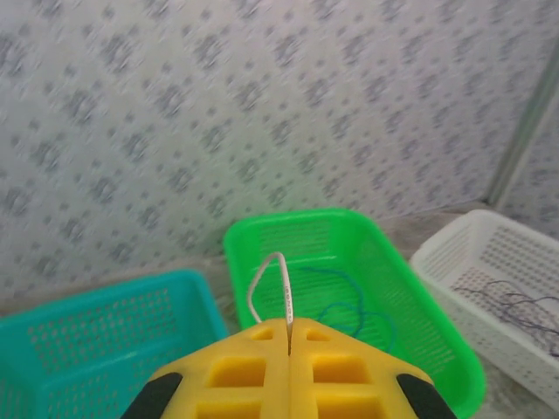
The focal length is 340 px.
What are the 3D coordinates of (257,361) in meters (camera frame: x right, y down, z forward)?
(-0.005, 0.031, 0.070)

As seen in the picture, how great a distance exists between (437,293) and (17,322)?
0.54 meters

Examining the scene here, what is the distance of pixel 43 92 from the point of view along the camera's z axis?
1.399 feet

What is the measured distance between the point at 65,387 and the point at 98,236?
0.742 ft

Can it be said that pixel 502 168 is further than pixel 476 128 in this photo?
Yes

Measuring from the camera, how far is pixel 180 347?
0.49 meters

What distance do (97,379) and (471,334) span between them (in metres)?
0.52

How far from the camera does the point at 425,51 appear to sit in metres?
0.59

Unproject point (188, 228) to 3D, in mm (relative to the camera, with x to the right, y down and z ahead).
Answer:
(-173, 33, 620)

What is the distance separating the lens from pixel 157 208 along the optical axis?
576mm

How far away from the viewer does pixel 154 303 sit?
1.529 feet

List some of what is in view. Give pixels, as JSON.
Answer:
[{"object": "thin whitish cable", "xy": [286, 287]}]

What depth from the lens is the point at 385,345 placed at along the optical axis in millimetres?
513

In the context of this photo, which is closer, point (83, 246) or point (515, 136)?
point (83, 246)

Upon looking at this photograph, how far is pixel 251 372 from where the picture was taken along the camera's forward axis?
0.07 m

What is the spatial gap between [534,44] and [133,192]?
0.81 m

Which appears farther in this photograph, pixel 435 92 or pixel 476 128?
pixel 476 128

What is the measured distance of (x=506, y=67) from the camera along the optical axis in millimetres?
684
